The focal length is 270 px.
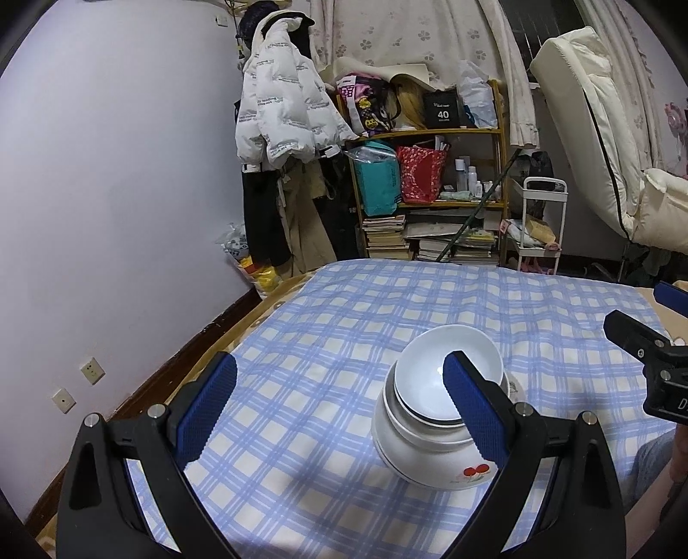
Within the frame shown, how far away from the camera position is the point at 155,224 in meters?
0.893

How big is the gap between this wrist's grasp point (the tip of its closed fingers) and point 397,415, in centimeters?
14.8

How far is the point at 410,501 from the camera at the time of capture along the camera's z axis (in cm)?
19.4

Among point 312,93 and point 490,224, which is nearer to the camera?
point 312,93

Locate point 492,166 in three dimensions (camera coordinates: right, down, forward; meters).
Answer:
(0.738, -0.550, 1.052)

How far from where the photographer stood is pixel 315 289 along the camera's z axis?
615 mm

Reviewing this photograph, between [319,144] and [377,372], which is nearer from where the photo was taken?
[377,372]

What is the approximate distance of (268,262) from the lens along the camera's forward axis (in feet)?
3.951

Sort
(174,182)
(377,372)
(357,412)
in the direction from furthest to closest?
1. (174,182)
2. (377,372)
3. (357,412)

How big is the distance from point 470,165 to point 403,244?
20.83 inches

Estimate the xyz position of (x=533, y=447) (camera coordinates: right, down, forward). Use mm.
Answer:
(51, 44, 45)

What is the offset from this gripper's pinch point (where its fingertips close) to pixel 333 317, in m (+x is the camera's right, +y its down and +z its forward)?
(-0.013, 0.034, 0.356)

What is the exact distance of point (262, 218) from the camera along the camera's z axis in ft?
3.607

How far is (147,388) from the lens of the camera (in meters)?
0.850

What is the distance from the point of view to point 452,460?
21.8 centimetres

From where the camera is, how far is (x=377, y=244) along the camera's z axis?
123.3 cm

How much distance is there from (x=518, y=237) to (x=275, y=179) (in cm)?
102.0

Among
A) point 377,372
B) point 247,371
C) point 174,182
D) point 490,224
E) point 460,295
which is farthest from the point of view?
point 490,224

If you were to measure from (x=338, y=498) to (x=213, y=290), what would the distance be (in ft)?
3.844

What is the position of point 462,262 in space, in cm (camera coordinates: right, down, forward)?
(57.8, -8.1, 116.3)

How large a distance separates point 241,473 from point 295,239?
1.079 m

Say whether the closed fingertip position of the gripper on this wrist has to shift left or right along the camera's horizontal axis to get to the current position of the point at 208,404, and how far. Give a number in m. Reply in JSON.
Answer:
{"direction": "left", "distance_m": 0.044}

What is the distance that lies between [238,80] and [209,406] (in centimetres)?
162.9

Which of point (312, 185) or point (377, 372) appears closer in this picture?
point (377, 372)

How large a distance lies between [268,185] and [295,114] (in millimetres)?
349

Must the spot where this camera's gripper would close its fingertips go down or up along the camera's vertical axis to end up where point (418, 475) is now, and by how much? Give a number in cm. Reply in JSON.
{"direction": "down", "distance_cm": 15.5}

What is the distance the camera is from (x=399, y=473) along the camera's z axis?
20.9 cm
